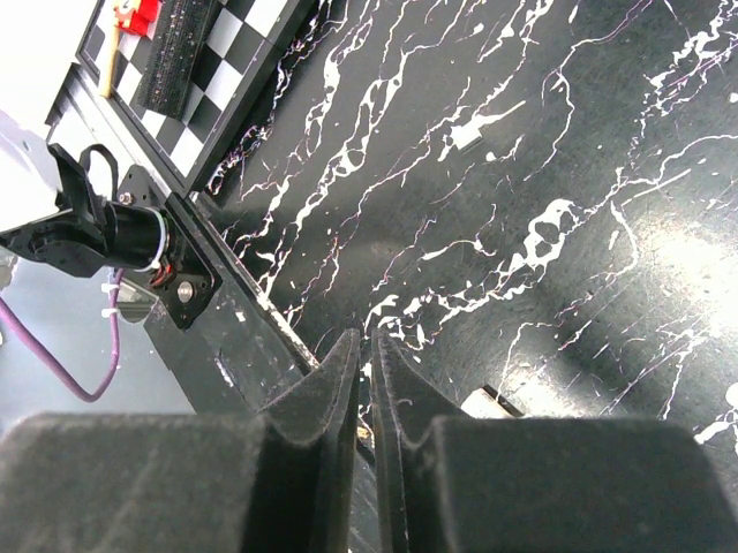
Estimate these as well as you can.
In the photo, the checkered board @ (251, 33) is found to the left of the gripper.
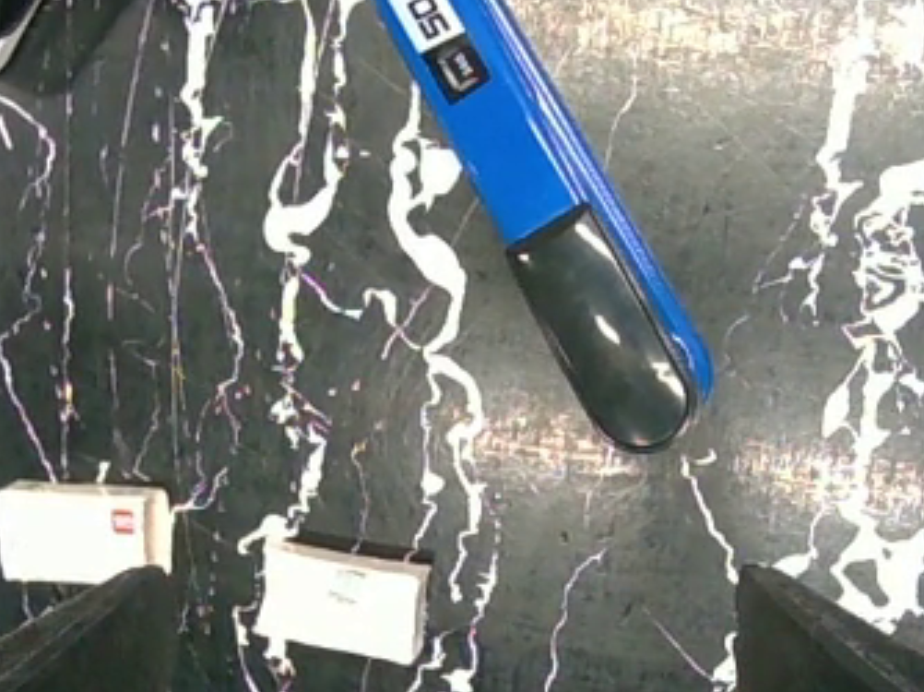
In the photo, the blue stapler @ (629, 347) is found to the right of the gripper.
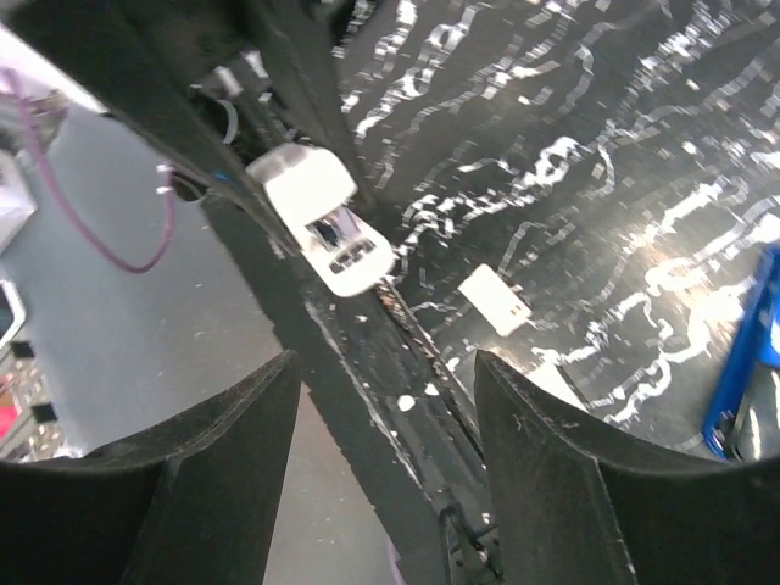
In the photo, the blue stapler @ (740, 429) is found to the right of the gripper.
